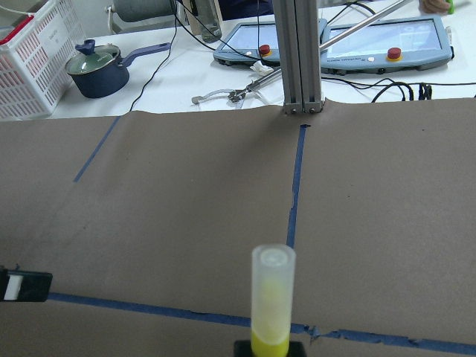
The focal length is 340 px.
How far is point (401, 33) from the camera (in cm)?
87.6
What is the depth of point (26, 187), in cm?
63.6
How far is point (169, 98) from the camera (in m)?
0.949
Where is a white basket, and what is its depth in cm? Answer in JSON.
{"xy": [29, 59], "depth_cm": 92.6}
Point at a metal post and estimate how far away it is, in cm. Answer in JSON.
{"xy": [297, 55], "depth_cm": 53.5}
